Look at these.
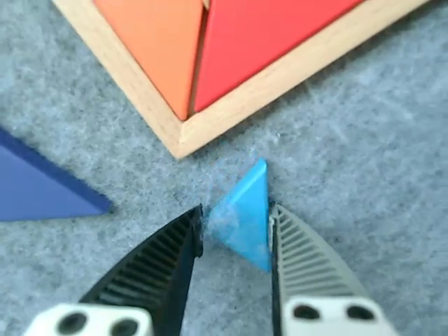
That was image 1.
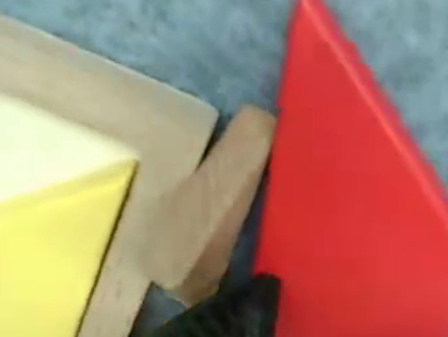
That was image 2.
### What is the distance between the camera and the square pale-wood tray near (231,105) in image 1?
The square pale-wood tray near (231,105) in image 1 sits about 3.9 inches away.

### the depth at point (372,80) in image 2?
Looks like 3.5 inches.

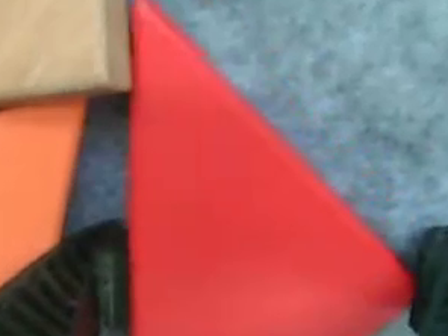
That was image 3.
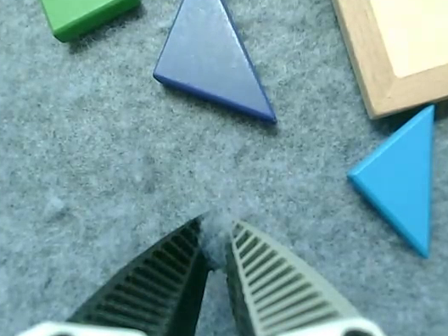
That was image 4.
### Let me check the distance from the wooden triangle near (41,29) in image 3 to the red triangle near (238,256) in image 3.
I'd say 1.8 inches.

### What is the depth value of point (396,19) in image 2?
Close to 3.4 inches.

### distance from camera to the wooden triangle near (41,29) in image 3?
It's 3.4 inches away.

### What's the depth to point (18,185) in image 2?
4.2 inches or so.

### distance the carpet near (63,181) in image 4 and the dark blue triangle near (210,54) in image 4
2.9 inches or so.

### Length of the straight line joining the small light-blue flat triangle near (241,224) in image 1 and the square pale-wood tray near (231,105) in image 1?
1.7 inches

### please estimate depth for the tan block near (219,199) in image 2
That's 4.0 inches.

